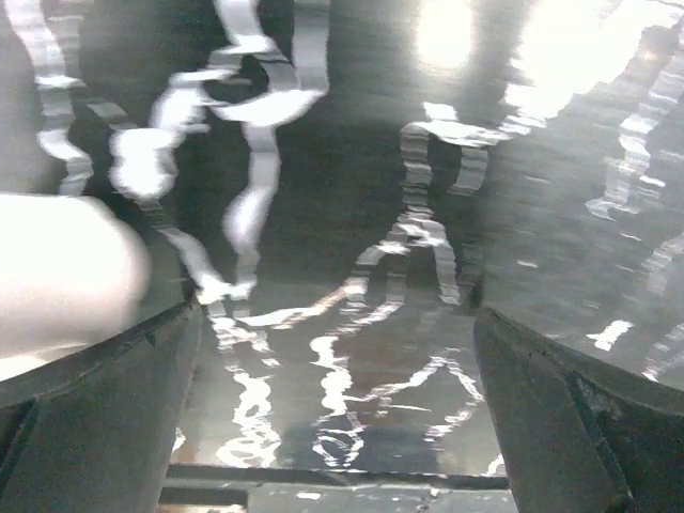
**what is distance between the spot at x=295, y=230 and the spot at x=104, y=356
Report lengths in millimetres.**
55 millimetres

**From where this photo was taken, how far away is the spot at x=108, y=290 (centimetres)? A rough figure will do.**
12 centimetres

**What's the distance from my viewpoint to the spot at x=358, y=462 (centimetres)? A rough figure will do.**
24 centimetres

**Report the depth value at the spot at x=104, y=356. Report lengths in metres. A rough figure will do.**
0.10 metres

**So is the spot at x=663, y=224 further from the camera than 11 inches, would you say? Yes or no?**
no

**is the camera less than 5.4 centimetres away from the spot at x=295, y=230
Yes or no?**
no

